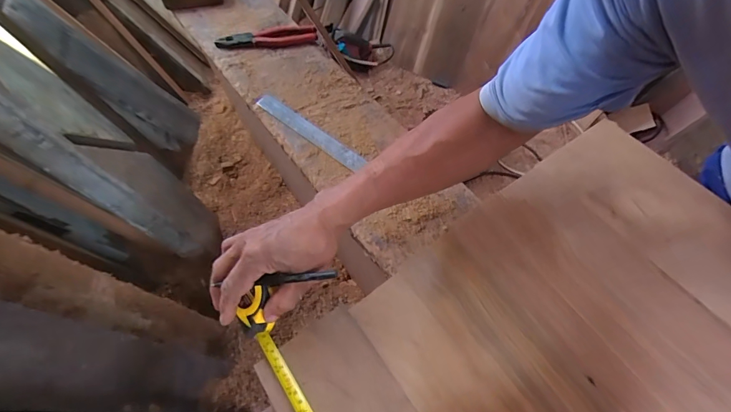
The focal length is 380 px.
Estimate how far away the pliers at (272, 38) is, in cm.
74.1
